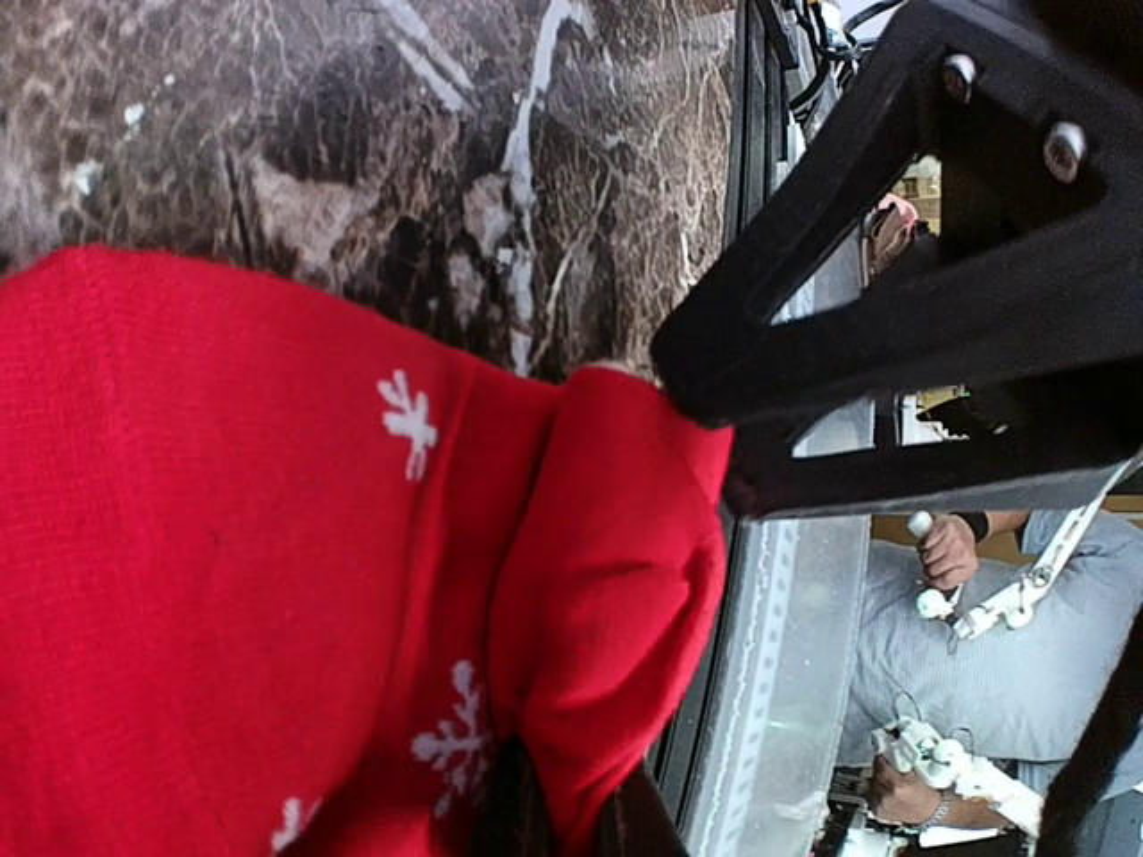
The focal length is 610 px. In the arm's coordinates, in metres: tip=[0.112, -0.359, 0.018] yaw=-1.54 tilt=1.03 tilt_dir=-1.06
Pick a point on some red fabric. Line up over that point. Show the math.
Red fabric: at (272, 599)
Spot straight below the gripper: (535, 740)
Gap right in the picture ≈ -0.045 m
Gap up in the picture ≈ 0.035 m
Picture right, in the arm's axes = (cos(yaw), sin(yaw)) = (cos(-1.54), sin(-1.54)) = (0.031, -1.000)
Picture up, in the arm's axes = (-sin(yaw), cos(yaw)) = (1.000, 0.031)
Move = gap right × picture right + gap up × picture up = -0.045 × (0.031, -1.000) + 0.035 × (1.000, 0.031) = (0.034, 0.046) m
Target = tip + move = (0.112, -0.359) + (0.034, 0.046) = (0.146, -0.313) m
Length of the move = √(0.034² + 0.046²) = 0.057 m
Already lined up (within 0.02 m)? 0.057 ≥ 0.02, so no
